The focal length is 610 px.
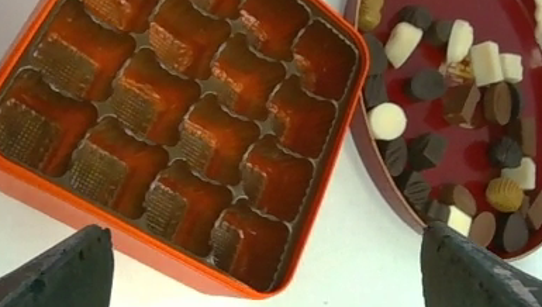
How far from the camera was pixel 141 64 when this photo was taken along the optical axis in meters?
0.327

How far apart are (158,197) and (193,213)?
0.073 ft

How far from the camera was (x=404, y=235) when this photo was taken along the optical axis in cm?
47.4

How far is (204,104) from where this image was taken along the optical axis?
344 mm

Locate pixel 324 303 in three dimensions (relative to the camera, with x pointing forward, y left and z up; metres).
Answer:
(0.421, -0.037, -0.104)

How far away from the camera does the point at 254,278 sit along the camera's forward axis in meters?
0.346

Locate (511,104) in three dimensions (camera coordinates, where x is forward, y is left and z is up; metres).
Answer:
(0.545, -0.216, 0.043)

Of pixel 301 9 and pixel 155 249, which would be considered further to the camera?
pixel 301 9

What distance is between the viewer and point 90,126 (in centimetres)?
30.3

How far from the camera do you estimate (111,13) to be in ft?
1.153

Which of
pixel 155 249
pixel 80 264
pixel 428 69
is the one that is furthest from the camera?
pixel 428 69

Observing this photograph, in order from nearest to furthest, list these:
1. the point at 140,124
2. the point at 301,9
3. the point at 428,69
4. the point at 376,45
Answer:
1. the point at 140,124
2. the point at 301,9
3. the point at 376,45
4. the point at 428,69

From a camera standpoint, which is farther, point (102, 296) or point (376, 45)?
point (376, 45)

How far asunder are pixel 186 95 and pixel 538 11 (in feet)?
0.604

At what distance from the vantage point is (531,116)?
0.586 meters

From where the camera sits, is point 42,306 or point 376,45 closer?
point 42,306

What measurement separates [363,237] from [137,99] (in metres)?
0.202

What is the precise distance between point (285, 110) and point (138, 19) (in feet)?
0.351

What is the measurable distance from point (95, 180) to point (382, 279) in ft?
0.762

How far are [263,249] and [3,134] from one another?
6.08 inches

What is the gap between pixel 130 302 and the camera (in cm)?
34.4

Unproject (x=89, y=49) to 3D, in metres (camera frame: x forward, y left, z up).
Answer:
(0.330, 0.098, 0.056)

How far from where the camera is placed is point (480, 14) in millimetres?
566
